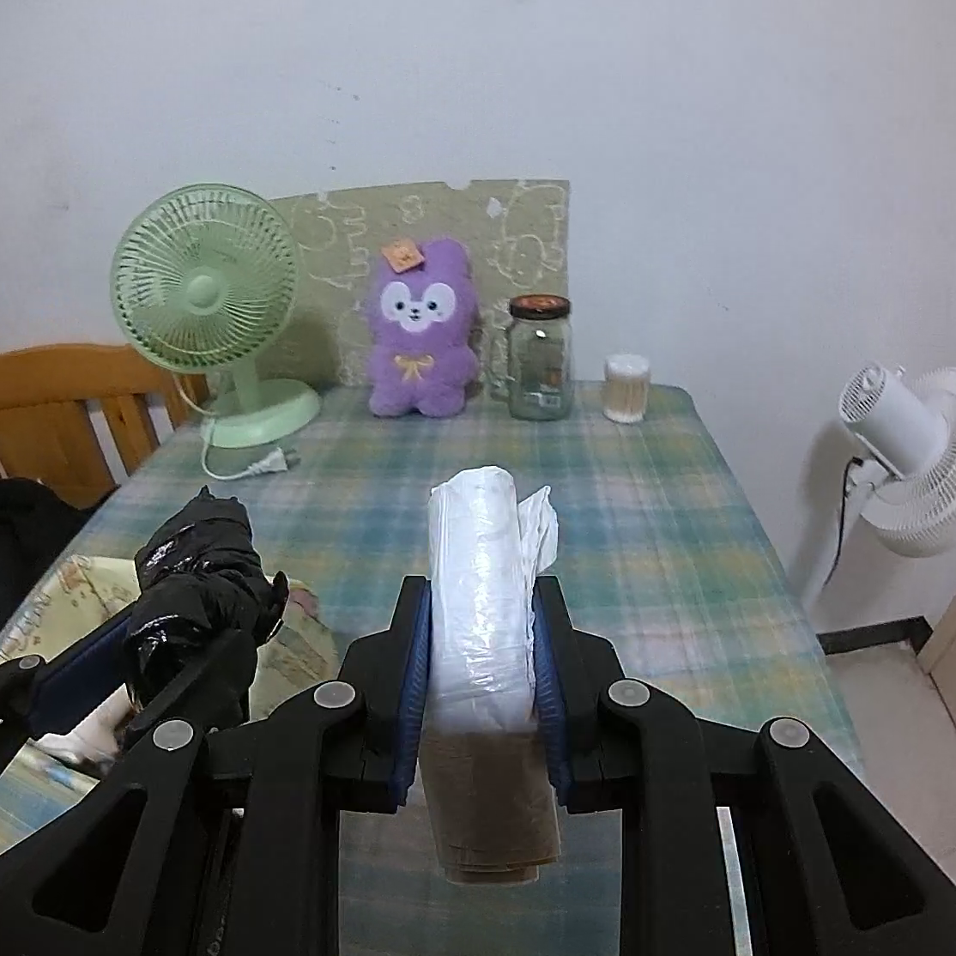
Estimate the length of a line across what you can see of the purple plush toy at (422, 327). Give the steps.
True size ≈ 12.4 cm
Edges: (370, 328), (471, 327)
Size in the image = √((471 − 370)² + (328 − 327)²) = 101 px
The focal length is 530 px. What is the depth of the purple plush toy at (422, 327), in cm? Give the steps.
Distance = focal length × true size / size in the image = 530 × 12.4 / 101 = 65.1 cm
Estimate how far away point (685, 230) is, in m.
0.61
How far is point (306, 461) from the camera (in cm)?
57.6
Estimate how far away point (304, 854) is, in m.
0.04
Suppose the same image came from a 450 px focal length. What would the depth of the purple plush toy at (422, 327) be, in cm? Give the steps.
Distance = focal length × true size / size in the image = 450 × 12.4 / 101 = 55.2 cm
